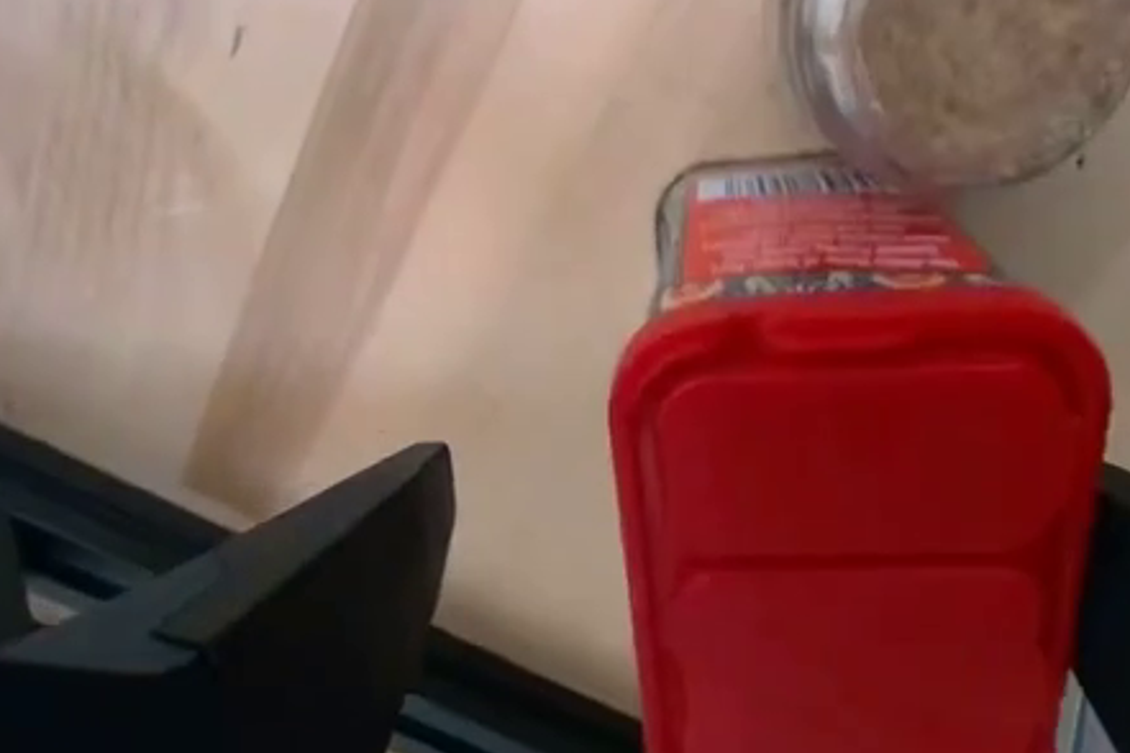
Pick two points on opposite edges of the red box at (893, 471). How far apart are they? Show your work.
Actual span ≈ 4.5 cm
Opposite edges: (616, 471), (1100, 471)
Apparent span = 1100 - 616 = 484 px
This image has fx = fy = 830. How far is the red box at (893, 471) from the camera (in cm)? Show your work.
Distance from the camera = focal length × actual span / apparent span = 830 × 4.5 / 484 = 7.7 cm
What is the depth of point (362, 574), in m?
0.08
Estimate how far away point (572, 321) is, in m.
0.17
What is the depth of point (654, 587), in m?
0.08
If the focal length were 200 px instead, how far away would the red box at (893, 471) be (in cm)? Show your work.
Distance from the camera = focal length × actual span / apparent span = 200 × 4.5 / 484 = 1.9 cm
